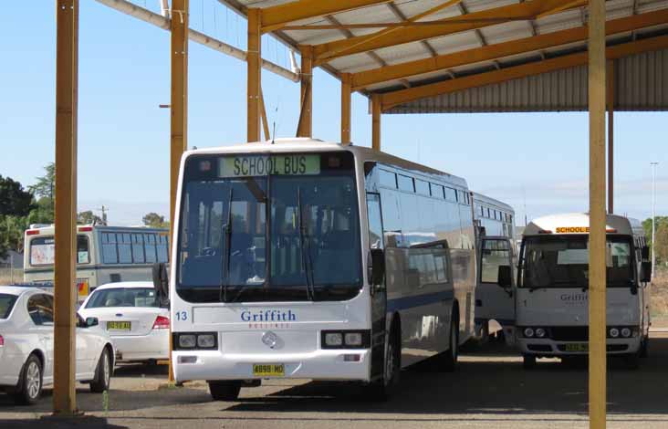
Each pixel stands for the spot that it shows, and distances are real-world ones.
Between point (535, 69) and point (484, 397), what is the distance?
24.2m

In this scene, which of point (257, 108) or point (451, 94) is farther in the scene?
point (451, 94)

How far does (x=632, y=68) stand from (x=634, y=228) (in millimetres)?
18205

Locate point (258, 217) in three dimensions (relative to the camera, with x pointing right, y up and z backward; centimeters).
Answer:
(-85, -4, -1470)

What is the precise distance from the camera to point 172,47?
1838cm

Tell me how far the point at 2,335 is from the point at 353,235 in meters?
4.22

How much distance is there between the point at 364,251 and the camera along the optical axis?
14453mm

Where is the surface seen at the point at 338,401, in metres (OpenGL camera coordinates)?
(0.05, -2.29, -15.95)

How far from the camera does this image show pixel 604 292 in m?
8.80

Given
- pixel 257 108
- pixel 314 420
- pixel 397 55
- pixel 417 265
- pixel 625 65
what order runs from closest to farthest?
pixel 314 420, pixel 417 265, pixel 257 108, pixel 397 55, pixel 625 65

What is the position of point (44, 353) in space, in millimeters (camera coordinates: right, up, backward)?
(-3577, -1718, -16078)

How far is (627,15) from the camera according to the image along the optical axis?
34875mm

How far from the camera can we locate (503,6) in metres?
29.0

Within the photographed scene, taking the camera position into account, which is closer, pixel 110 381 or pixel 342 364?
pixel 342 364

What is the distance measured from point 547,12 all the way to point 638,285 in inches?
357

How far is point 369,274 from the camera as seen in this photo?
47.4 feet

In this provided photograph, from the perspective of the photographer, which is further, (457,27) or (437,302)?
(457,27)

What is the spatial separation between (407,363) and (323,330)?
296 centimetres

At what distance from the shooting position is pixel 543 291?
2075 cm

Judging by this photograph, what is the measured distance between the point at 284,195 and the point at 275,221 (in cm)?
33

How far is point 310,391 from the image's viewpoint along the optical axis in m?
17.4

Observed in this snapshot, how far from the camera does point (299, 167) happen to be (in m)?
14.9

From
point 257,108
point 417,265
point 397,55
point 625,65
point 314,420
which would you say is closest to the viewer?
point 314,420
